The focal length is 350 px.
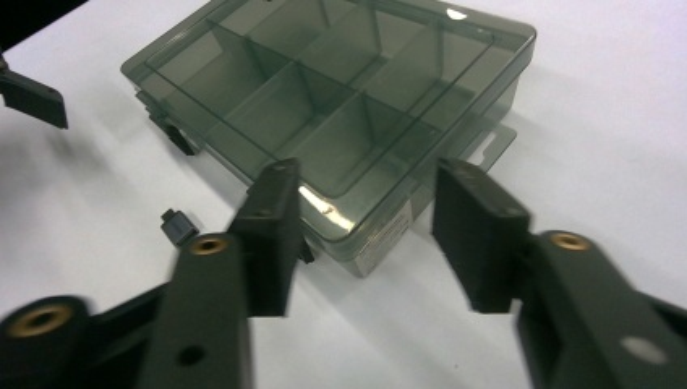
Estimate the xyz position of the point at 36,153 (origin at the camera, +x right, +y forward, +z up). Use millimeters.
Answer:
(-242, 276, 32)

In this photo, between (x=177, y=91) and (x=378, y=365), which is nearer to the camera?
(x=378, y=365)

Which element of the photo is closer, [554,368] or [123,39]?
[554,368]

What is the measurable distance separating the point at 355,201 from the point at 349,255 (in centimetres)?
2.0

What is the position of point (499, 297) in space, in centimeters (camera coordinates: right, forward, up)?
(3.6, 8.1, -2.4)

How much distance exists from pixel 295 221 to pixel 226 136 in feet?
0.280

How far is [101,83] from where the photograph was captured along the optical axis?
0.309 metres

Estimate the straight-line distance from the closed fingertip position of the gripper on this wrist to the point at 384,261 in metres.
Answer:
0.058

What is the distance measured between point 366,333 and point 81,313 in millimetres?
111

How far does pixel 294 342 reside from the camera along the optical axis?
0.153 meters

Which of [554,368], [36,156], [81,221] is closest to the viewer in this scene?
[554,368]

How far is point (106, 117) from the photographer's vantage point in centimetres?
27.9

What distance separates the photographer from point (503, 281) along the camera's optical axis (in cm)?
7.9

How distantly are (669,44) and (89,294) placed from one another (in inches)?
13.54

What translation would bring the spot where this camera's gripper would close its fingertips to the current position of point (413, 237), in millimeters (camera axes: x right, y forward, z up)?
(25, 54, -14)

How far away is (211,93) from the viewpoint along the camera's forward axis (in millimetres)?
215

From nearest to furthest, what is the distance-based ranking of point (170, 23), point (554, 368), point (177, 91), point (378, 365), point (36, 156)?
point (554, 368)
point (378, 365)
point (177, 91)
point (36, 156)
point (170, 23)

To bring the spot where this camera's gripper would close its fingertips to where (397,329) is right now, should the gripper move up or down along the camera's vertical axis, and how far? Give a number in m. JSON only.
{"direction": "down", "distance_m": 0.050}

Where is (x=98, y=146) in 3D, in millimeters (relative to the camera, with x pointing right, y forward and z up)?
(-183, 261, 36)

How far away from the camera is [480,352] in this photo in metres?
0.135

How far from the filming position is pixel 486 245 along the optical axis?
0.077 metres

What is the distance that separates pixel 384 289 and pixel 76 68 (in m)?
0.363

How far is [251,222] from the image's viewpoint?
7.6 centimetres

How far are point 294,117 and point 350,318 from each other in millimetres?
119

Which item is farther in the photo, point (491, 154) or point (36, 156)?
point (36, 156)

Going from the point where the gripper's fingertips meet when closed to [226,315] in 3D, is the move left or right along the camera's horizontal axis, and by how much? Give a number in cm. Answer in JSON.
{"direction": "left", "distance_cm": 2.7}

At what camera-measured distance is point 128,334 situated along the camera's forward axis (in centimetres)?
6.5
